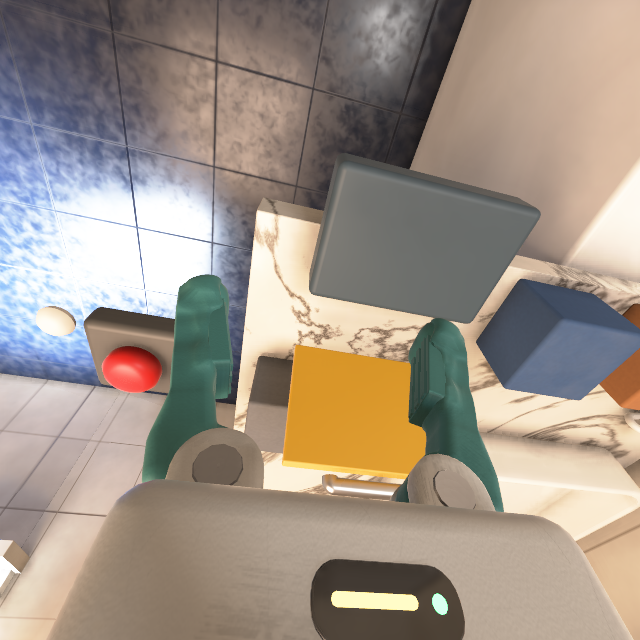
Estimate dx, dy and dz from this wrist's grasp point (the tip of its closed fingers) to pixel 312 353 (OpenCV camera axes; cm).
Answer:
(-1.1, 4.1, 25.8)

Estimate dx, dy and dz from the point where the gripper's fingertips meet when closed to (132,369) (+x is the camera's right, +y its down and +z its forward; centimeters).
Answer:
(-23.2, 6.1, 26.1)

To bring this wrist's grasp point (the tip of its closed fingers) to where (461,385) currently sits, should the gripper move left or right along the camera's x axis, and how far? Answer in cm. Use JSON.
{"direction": "right", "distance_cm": 4.3}

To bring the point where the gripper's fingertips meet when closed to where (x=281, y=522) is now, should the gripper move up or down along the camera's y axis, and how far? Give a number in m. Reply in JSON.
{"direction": "down", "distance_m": 0.028}

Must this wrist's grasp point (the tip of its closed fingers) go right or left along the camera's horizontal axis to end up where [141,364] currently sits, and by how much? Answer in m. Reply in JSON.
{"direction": "left", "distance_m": 0.223}

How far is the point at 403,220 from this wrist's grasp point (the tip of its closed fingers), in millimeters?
209

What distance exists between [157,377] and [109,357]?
0.196 feet

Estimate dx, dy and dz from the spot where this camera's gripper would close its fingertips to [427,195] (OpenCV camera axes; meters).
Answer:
(0.094, -0.111, 0.157)

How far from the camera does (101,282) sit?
1.42 m

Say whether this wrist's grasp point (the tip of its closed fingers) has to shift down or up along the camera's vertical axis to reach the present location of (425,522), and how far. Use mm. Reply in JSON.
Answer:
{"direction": "down", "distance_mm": 30}

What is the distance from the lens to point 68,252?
1.33 meters

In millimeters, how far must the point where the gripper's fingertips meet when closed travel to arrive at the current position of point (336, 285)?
216

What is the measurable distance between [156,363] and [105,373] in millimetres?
58

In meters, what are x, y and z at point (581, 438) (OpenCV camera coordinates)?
(0.505, 0.229, 0.604)

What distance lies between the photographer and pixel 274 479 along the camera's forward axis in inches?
27.19

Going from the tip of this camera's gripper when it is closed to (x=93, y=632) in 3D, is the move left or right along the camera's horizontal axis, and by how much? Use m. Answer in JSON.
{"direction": "left", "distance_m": 0.024}

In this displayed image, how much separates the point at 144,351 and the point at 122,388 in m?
0.06

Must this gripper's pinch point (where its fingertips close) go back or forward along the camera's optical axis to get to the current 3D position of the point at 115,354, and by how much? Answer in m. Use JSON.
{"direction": "forward", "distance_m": 0.261}

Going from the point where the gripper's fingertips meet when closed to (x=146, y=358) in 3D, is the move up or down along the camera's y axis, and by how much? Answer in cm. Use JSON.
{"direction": "down", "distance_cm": 4.9}

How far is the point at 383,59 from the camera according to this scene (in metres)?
0.95
